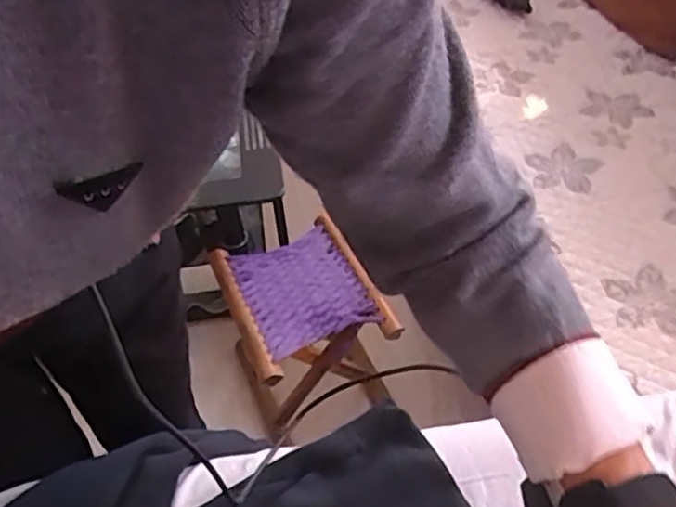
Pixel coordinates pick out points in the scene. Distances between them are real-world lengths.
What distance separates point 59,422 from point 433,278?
53.0cm

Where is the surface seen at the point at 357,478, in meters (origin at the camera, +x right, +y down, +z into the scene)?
(0.019, 0.220, 0.645)

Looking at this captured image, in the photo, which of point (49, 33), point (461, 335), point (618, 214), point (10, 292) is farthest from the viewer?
point (618, 214)

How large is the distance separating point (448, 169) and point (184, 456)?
48.7cm

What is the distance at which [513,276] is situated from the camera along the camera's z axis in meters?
0.35

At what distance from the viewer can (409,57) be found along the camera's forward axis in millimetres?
283

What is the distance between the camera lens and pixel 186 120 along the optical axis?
28.1cm

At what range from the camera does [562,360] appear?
340 millimetres

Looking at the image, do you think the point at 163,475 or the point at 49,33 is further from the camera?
the point at 163,475

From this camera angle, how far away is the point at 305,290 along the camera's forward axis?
46.78 inches

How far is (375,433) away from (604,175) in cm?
80.3

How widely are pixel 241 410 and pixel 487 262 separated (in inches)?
43.92

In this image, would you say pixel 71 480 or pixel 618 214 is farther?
pixel 618 214

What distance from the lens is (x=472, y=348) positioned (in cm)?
37.2

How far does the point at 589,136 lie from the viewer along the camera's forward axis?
1371 mm

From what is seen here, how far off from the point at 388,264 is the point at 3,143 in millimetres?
227

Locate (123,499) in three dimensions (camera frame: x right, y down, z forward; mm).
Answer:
(-207, 236, 626)

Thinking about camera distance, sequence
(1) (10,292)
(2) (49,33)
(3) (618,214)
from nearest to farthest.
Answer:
(2) (49,33) → (1) (10,292) → (3) (618,214)

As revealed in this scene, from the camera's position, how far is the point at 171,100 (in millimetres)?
276

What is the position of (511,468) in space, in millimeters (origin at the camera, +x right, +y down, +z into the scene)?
(174, 216, 668)

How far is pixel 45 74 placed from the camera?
23.7 centimetres

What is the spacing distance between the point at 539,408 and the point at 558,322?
0.04 meters

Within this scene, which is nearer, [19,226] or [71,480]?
[19,226]
